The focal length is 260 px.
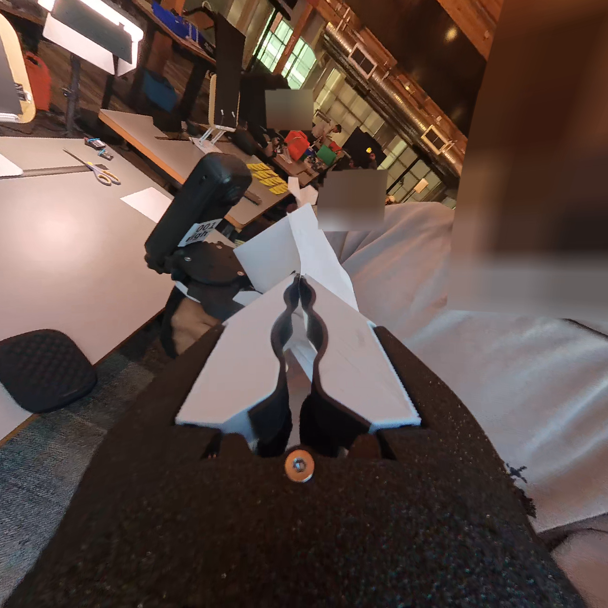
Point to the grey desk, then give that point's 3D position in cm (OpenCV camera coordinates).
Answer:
(66, 230), at (-72.0, -22.3, 77.2)

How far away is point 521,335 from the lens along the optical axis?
0.247 meters

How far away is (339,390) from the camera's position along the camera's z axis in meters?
0.072

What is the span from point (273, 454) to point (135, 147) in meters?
1.511

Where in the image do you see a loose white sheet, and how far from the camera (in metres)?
(148, 202), 1.092 metres

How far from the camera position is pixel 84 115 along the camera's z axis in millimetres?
2273

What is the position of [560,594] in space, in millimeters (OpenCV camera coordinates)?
(40, 46, 40)

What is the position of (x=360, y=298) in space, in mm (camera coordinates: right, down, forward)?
(73, -7, 328)

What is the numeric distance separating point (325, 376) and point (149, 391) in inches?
1.99

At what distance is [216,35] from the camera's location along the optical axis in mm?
1231

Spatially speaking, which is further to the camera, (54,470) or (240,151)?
(240,151)

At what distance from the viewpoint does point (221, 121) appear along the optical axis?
4.825 feet

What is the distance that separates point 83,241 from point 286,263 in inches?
35.53

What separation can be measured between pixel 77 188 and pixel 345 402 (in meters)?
1.243

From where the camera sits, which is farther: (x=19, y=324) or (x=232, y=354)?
(x=19, y=324)

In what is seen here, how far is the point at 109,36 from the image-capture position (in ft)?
2.347

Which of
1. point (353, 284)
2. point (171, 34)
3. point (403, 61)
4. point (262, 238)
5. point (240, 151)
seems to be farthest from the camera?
point (403, 61)

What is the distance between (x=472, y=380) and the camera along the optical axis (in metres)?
0.247

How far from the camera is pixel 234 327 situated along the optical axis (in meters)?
0.095

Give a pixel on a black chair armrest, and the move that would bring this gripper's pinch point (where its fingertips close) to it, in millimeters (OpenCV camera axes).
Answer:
[42,368], offset (-536, 147, 371)
